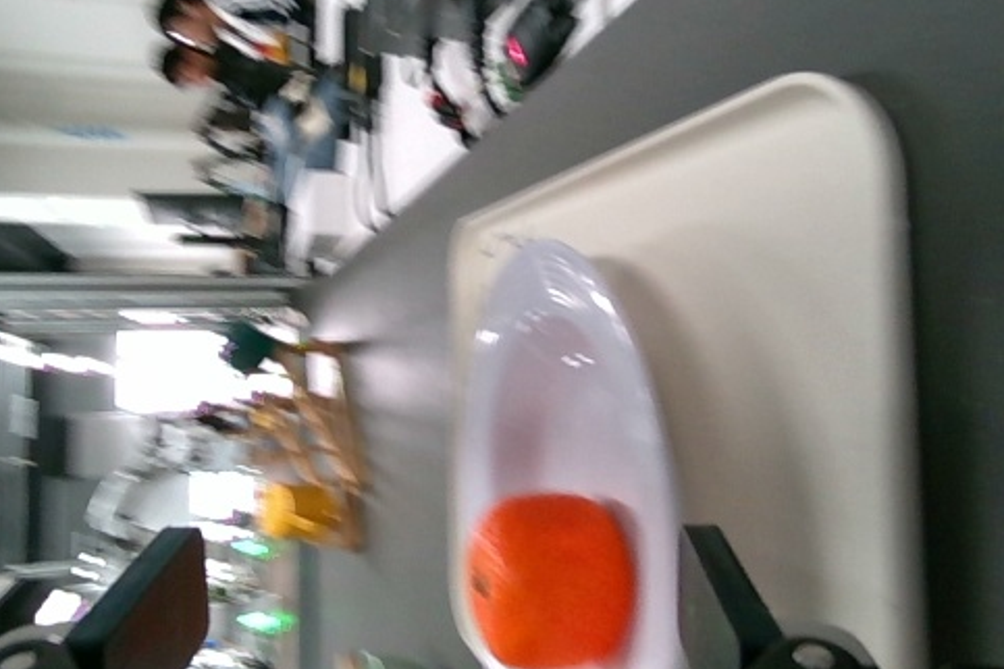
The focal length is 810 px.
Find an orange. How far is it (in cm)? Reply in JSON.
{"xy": [549, 568], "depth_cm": 30.2}
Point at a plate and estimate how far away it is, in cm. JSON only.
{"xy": [560, 395], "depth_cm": 38.9}
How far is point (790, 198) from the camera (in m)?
0.230
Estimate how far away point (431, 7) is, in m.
0.527
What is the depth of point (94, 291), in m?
1.404
